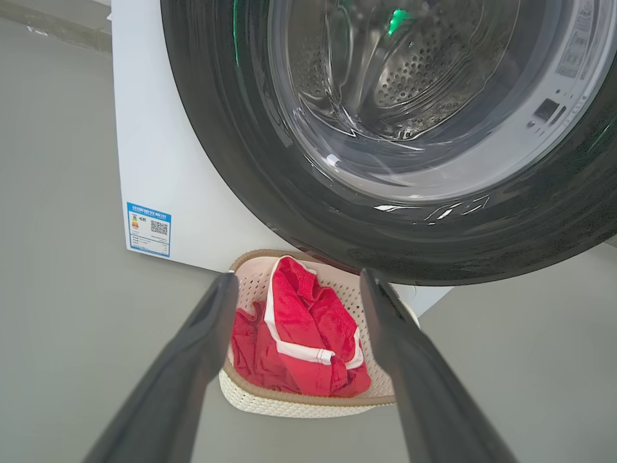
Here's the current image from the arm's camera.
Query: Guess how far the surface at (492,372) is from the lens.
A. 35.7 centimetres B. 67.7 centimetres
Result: B
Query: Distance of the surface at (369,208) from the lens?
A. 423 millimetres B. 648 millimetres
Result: A
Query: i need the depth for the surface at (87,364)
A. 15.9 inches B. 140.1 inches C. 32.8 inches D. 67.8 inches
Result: A
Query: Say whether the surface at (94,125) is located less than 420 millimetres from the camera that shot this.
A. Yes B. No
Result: B
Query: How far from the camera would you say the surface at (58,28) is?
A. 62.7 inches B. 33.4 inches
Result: B
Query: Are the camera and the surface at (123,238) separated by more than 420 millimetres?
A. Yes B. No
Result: A
